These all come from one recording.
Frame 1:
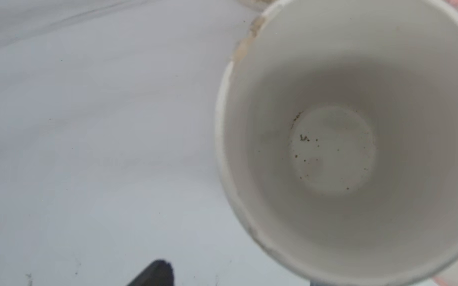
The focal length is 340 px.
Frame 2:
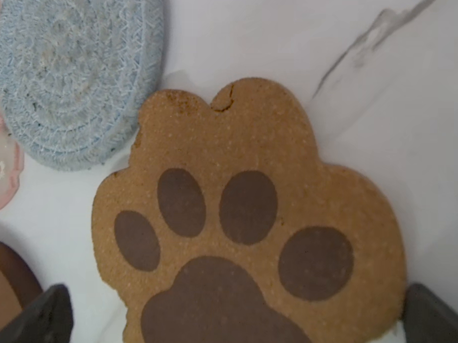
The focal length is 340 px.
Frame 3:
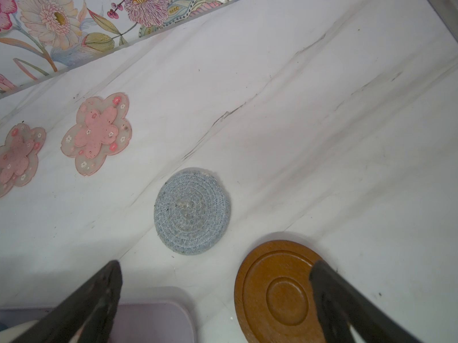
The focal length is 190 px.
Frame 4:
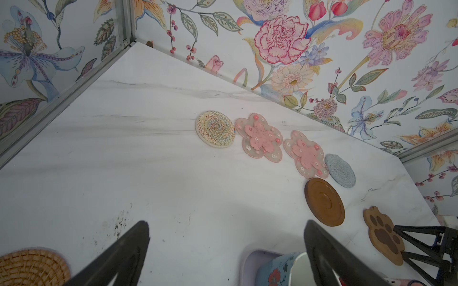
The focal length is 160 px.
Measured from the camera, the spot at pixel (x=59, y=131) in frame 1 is 22.6 cm away.
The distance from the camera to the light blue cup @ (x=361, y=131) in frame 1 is 18.7 cm.
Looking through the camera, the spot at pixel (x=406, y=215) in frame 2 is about 10.0 cm away.
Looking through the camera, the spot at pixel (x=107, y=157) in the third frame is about 31.4 cm away.
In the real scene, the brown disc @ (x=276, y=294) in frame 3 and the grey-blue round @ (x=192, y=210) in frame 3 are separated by 13.1 cm, point to point.
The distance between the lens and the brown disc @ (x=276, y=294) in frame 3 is 21.4 cm.
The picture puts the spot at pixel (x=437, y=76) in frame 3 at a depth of 24.0 cm.
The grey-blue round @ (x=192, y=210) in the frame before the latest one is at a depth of 26.0 cm.
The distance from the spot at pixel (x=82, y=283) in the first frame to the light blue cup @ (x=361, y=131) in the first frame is 16.5 cm.
